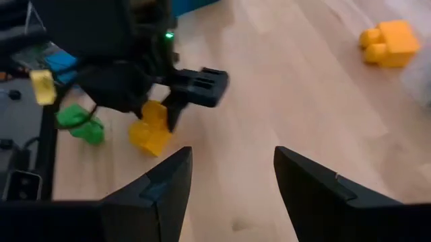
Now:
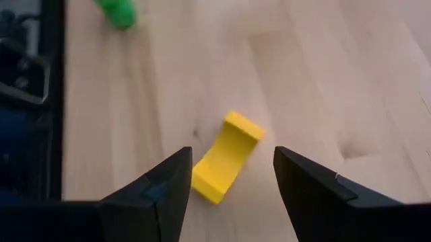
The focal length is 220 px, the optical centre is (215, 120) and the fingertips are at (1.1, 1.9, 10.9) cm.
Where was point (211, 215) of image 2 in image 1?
out of view
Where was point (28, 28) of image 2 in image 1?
[31, 150]
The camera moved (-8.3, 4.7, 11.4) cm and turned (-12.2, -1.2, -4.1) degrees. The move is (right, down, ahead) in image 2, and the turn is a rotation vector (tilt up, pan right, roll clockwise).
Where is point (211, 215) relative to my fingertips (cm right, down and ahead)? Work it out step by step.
Match in image 1: out of view, so can't triangulate
Estimated depth ≈ 16.8 cm
Right of the camera = (x − centre x) × depth ÷ focal length = (211 − 215) × 16.8 ÷ 220 = -0.3 cm
Down from the camera = (y − centre y) × depth ÷ focal length = (215 − 120) × 16.8 ÷ 220 = 7.3 cm
Offset = (right, down, depth) − fingertips = (-0.3, 7.3, 16.8) − (1.1, 1.9, 10.9) = (-1.4, 5.4, 5.9) cm
Between the fingers? no
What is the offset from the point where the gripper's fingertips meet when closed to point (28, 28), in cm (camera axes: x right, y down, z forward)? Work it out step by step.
Match in image 1: (31, 150)
Lens distortion: small
Without the rotation = (31, 150) rotated by (12.2, 1.2, 4.1) degrees = (39, 90)
Shift in y = 90 − 28 = 62 px
Pixels from centre = 90 − 120 = -30 px
Depth = (focal length × move down − pixels from centre × move ahead) ÷ shift = (220 × 4.7 − (-30) × 11.4) ÷ 62 = (1034 − (-342)) ÷ 62 = 1376 ÷ 62 = 22.2 cm
Right of the camera ≈ -19.1 cm
Down from the camera ≈ -9.4 cm
Offset = (right, down, depth) − fingertips = (-19.1, -9.4, 22.2) − (1.1, 1.9, 10.9) = (-20.2, -11.3, 11.3) cm
Between the fingers? no
